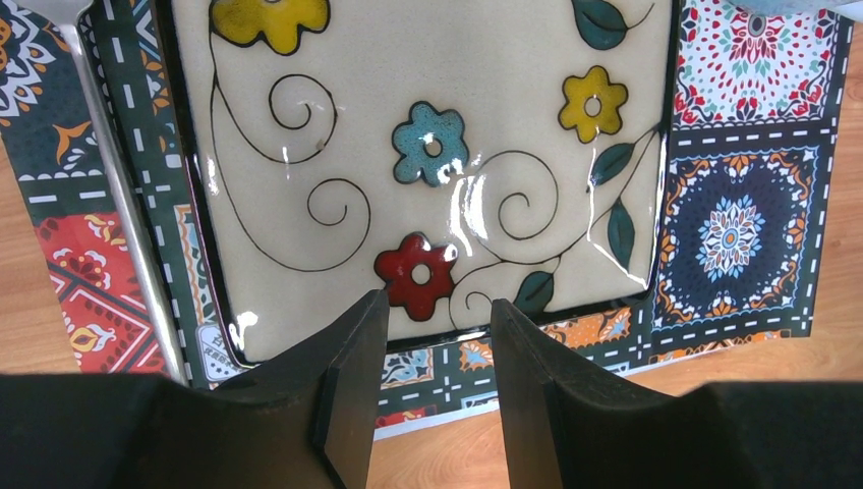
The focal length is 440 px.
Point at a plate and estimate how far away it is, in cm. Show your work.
Pixel: (423, 138)
Opposite edges: (191, 181), (660, 181)
Size in the image = 660 - 191 = 469 px
True size ≈ 21.2 cm
Distance from the camera = focal length * true size / size in the image = 440 * 21.2 / 469 = 19.9 cm
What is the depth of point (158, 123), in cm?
16.9
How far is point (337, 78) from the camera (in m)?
0.175
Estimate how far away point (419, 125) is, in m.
0.188
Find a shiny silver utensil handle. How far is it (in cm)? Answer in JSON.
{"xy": [138, 243], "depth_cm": 17.5}
